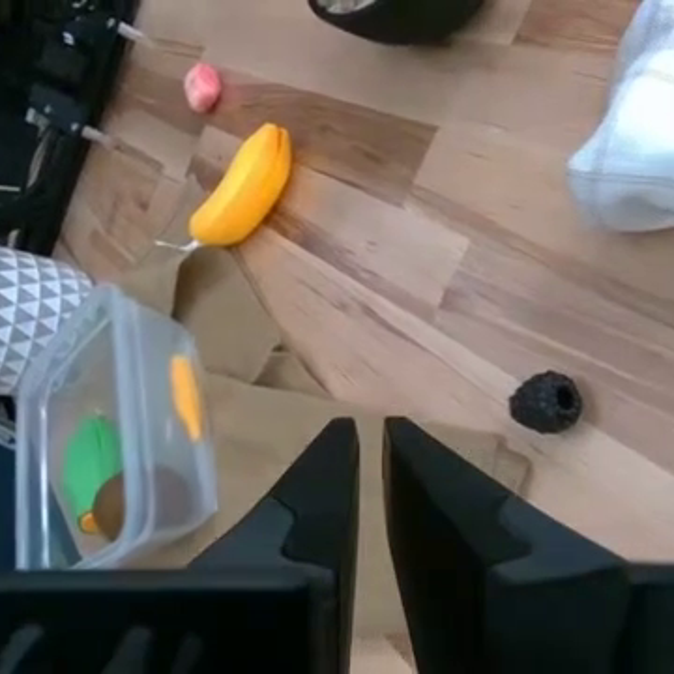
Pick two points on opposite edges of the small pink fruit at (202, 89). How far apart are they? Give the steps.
Physical size ≈ 3.4 cm
Endpoints: (202, 64), (202, 111)
Size in the image = 111 - 64 = 47 px
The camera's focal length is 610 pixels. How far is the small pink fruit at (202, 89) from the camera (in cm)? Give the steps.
Depth = focal length · physical size / size in the image = 610 · 3.4 / 47 = 44.1 cm
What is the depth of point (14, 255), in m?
0.521
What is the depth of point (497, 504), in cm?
7.2
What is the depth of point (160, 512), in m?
0.323
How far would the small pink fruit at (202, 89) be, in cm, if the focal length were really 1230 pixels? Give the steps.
Depth = focal length · physical size / size in the image = 1230 · 3.4 / 47 = 89.0 cm
